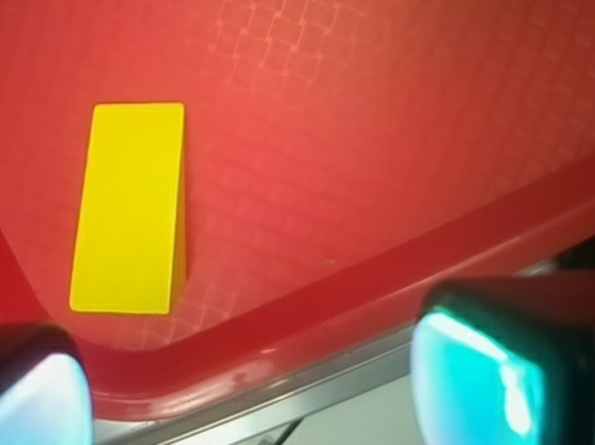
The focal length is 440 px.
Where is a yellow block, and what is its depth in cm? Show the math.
Location: (130, 269)
Opposite edges: (126, 313), (130, 105)
Span in pixels = √((130 − 126)² + (313 − 105)²) = 208 px
Actual span ≈ 7.0 cm
Depth = focal length × actual span ÷ span in pixels = 440 × 7.0 ÷ 208 = 14.8 cm
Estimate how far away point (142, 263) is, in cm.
14.8
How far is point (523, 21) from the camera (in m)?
0.138
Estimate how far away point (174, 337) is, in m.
0.160
